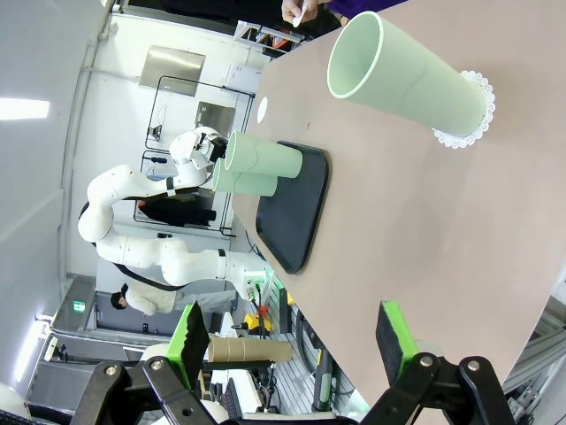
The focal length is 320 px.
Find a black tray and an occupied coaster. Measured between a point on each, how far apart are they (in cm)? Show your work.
Black tray: pixel (287, 214), depth ≈ 73.5 cm
Occupied coaster: pixel (455, 142), depth ≈ 32.6 cm
Difference across the image ≈ 20.4 cm
Depth difference = 73.5 − 32.6 = 40.9 cm
Straight-line distance = √(difference across the image² + depth difference²) = √(20.4² + 40.9²) = 45.7 cm
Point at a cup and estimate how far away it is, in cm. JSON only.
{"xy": [382, 70], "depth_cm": 22.6}
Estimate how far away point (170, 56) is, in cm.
379.3
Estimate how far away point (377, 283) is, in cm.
42.6
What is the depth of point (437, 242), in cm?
33.8
